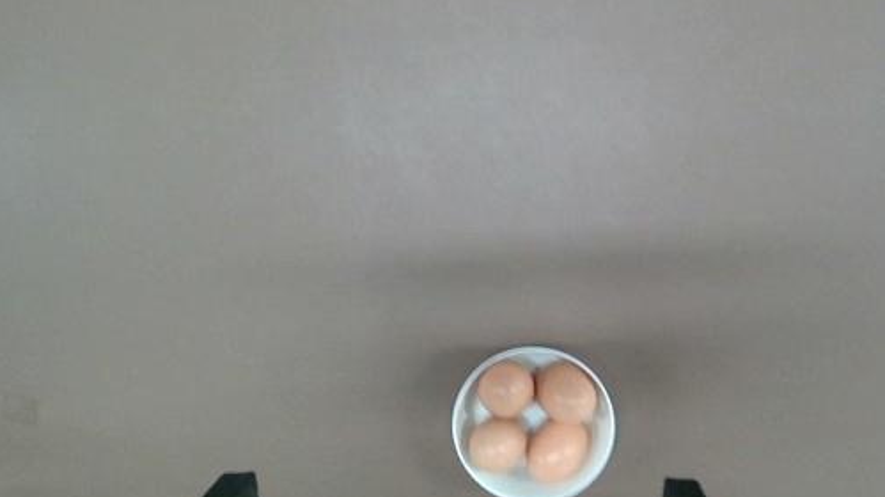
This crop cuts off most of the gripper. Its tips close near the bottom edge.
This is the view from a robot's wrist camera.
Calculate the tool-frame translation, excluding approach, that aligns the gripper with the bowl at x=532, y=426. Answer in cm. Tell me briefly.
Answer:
Move the gripper 3.1 centimeters right and 12.6 centimeters down.
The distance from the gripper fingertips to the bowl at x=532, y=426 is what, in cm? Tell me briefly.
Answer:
About 38.1 centimeters.
